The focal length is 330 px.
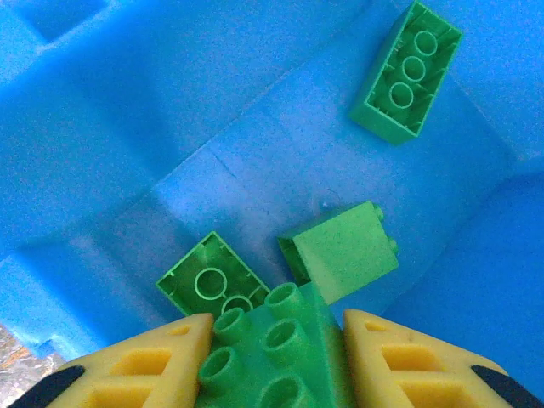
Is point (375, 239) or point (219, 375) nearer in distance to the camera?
point (219, 375)

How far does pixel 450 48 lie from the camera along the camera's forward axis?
167 mm

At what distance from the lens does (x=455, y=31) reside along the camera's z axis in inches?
6.48

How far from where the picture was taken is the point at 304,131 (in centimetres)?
17.1

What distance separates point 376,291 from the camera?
0.171 m

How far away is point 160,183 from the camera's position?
0.154 metres

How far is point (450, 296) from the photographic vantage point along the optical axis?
0.149m

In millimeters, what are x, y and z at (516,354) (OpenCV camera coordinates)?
(80, 49, 108)

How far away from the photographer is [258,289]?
0.143 meters

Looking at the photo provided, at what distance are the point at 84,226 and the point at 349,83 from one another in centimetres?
14.4

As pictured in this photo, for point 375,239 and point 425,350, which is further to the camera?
point 375,239

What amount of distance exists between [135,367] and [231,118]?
0.116m

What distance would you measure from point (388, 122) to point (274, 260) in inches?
3.37

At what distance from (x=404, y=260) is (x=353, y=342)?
0.113 meters

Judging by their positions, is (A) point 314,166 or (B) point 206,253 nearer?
(B) point 206,253

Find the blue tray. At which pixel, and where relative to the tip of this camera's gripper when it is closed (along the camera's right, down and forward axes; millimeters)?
[212, 127], offset (-28, -70, 56)

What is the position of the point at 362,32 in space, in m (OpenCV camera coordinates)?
(0.049, -0.094, 0.181)

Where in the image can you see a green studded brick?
(285, 348)

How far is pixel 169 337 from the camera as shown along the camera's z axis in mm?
76
